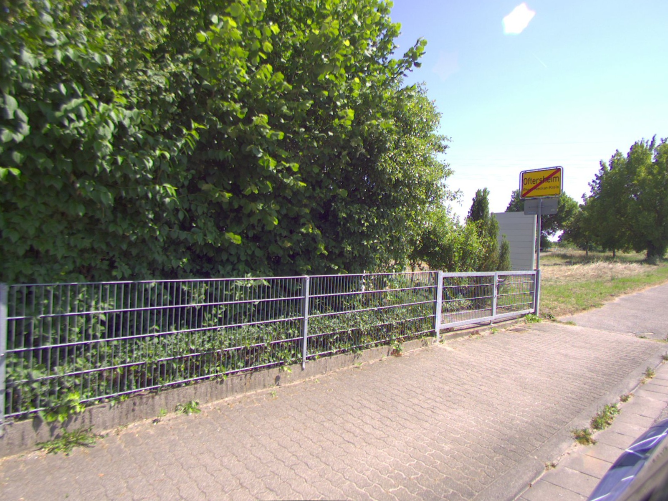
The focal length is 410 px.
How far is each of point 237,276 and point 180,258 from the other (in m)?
0.59

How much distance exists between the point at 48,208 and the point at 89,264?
23.4 inches

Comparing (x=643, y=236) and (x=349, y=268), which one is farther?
(x=643, y=236)

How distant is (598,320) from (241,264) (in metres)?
7.47

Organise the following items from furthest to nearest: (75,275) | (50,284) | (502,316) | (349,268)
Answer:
(502,316)
(349,268)
(75,275)
(50,284)

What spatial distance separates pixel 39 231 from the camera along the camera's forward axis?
8.73ft

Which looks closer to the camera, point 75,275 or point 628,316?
point 75,275

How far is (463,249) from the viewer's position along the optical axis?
8.55m

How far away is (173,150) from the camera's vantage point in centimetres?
340

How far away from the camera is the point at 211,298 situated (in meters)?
4.13

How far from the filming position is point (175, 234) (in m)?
3.41

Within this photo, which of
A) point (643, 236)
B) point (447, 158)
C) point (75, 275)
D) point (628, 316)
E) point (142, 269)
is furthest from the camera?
point (643, 236)

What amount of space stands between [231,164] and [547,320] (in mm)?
7079

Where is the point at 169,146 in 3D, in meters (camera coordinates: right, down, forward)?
(-1.34, -0.81, 3.27)

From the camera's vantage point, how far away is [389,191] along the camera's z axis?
4998 millimetres

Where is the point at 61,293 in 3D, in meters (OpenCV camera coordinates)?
(-1.93, 0.29, 2.81)

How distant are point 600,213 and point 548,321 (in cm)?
4813

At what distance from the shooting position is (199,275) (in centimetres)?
415

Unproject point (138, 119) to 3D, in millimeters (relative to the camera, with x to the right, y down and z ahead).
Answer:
(-1324, -857, 2716)

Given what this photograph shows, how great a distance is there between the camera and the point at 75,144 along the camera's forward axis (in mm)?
2489

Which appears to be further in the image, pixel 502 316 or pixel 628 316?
pixel 628 316

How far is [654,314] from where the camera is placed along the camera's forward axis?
9.60m

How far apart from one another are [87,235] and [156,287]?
714 millimetres
